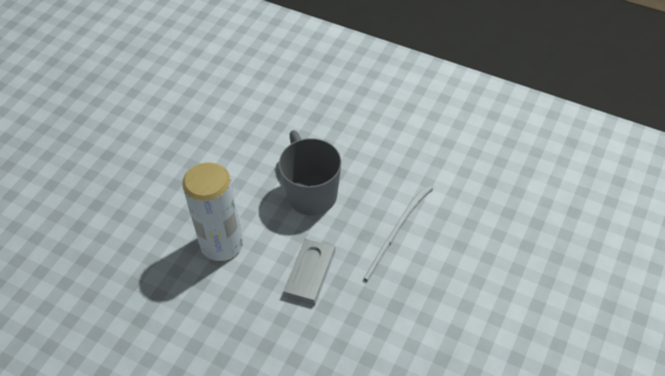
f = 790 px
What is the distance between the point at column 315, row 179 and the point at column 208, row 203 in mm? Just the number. 204
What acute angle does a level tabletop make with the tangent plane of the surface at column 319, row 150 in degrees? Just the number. 85
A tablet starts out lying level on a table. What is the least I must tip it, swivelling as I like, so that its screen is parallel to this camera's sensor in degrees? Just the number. 37
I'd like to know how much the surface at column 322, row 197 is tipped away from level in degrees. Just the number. 85
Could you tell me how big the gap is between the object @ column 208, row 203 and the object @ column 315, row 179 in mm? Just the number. 68
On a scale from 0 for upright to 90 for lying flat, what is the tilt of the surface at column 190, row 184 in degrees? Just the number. 89
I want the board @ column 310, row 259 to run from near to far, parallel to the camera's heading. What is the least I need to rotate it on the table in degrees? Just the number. 20
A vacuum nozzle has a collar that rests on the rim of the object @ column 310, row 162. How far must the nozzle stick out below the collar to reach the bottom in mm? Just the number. 65
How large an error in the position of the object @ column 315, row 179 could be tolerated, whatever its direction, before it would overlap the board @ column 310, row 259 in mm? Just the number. 41
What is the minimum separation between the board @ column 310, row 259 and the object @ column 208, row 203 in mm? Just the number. 71
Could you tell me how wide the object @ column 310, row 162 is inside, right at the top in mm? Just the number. 73
